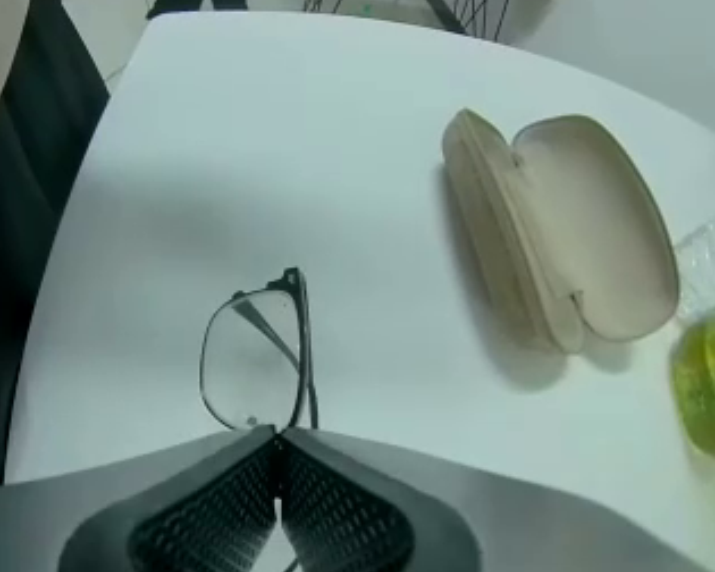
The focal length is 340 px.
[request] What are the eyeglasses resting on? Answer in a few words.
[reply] A white table
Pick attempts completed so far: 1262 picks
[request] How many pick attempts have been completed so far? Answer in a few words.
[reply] 1262 picks
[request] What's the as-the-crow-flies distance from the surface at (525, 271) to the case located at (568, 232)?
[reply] 3.8 in
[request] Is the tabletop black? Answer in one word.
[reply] No
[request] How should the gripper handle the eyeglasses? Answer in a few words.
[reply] Grip the frame gently, avoiding the lenses
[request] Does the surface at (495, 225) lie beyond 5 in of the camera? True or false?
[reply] True
